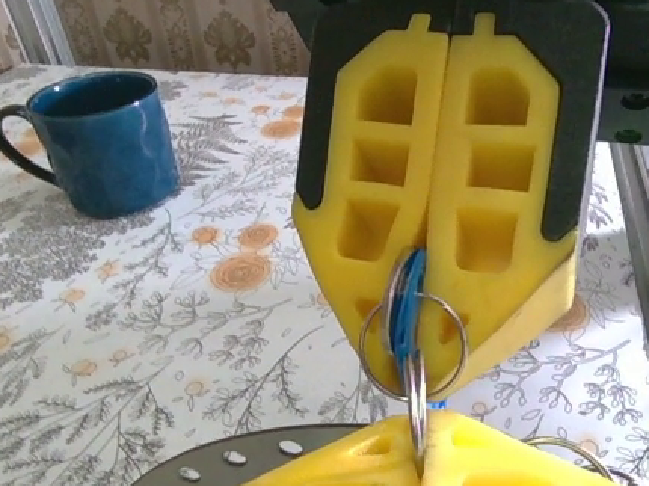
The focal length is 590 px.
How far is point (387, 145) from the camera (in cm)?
10.5
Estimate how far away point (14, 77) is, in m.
0.695
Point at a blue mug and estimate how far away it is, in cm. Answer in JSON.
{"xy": [98, 123], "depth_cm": 39.2}
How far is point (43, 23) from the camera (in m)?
0.745
